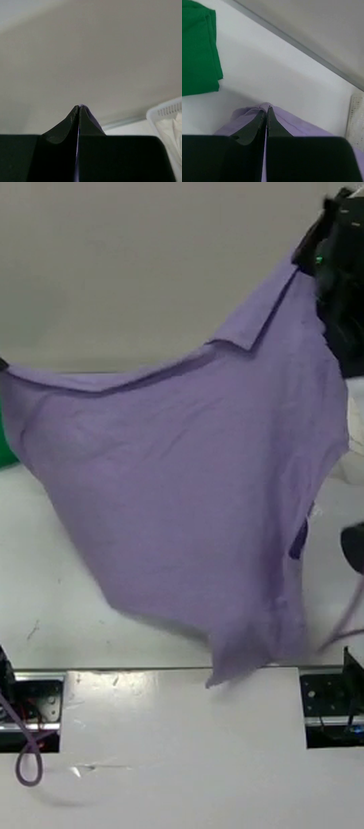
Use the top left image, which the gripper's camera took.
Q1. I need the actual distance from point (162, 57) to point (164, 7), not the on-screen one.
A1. Around 15.4 centimeters.

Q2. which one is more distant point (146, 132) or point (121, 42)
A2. Point (146, 132).

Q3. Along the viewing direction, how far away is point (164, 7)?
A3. Around 34.7 centimeters.

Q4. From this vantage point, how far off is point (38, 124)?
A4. Around 64.8 centimeters.

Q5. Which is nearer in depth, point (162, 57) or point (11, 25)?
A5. Point (11, 25).

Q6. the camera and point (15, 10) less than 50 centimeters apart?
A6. Yep.

